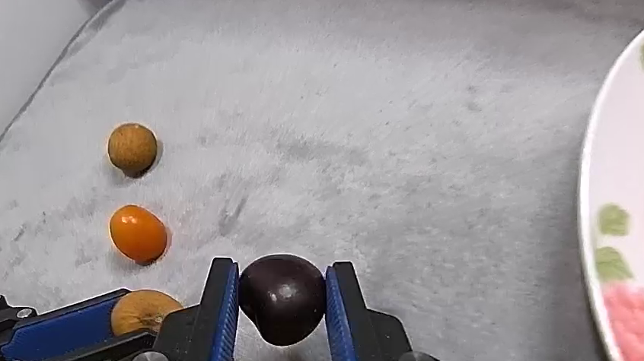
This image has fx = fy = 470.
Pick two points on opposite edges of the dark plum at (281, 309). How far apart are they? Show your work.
Actual size ≈ 2.5 cm
Opposite edges: (281, 254), (281, 346)
Size in pixels = 346 - 254 = 92 px
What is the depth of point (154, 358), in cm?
7.9
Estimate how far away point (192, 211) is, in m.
0.21
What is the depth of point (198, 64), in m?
0.28
